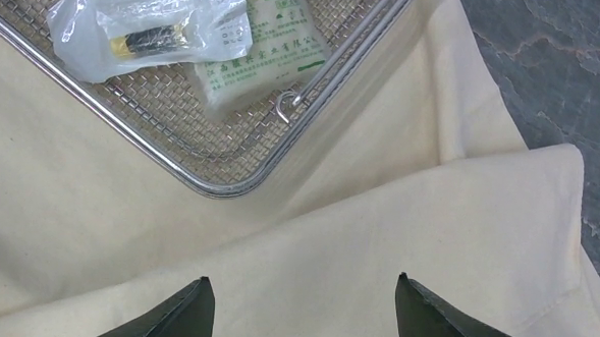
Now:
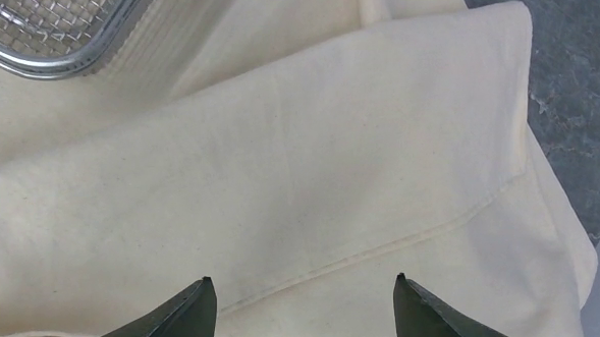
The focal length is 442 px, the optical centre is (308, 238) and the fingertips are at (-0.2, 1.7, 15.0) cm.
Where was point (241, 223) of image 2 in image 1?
[335, 314]
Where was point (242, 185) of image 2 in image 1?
[340, 284]
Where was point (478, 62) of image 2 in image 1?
[537, 193]
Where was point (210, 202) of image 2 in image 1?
[314, 296]
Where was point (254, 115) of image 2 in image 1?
[355, 231]
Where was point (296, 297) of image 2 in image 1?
out of view
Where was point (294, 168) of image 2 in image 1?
[381, 273]
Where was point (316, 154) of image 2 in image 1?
[399, 263]
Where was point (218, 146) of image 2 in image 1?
[326, 253]
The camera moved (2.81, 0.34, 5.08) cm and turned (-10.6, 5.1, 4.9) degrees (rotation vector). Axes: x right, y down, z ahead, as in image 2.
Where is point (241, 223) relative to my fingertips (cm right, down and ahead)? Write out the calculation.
In image 1: (335, 314)
Lens distortion: small
Corrected for the turn = (335, 314) rotated by (10.6, -5.1, -4.9) degrees = (298, 231)
Parallax in x = 298 - 241 = 57 px
Pixels from centre = 298 - 308 = -10 px
Depth = (focal length × move right - pixels from centre × move ahead) / parallax = (442 × 2.81 - (-10) × 5.08) / 57 = (1242.02 - (-50.8)) / 57 = 1292.82 / 57 = 22.7 cm
Right of the camera = (x - centre x) × depth / focal length = (241 - 308) × 22.7 / 442 = -3.4 cm
Down from the camera = (y - centre y) × depth / focal length = (223 - 238) × 22.7 / 442 = -0.8 cm
Offset = (right, down, depth) - fingertips = (-3.4, -0.8, 22.7) - (-0.2, 1.7, 15.0) = (-3.2, -2.5, 7.7) cm
Between the fingers? no
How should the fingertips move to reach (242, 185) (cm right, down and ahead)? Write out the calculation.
In image 1: (340, 284)
Lens distortion: small
Corrected for the turn = (340, 284) rotated by (10.6, -5.1, -4.9) degrees = (301, 201)
Parallax in x = 301 - 242 = 59 px
Pixels from centre = 301 - 308 = -7 px
Depth = (focal length × move right - pixels from centre × move ahead) / parallax = (442 × 2.81 - (-7) × 5.08) / 59 = (1242.02 - (-35.56)) / 59 = 1277.58 / 59 = 21.7 cm
Right of the camera = (x - centre x) × depth / focal length = (242 - 308) × 21.7 / 442 = -3.2 cm
Down from the camera = (y - centre y) × depth / focal length = (185 - 238) × 21.7 / 442 = -2.6 cm
Offset = (right, down, depth) - fingertips = (-3.2, -2.6, 21.7) - (-0.2, 1.7, 15.0) = (-3.0, -4.3, 6.7) cm
Between the fingers? no
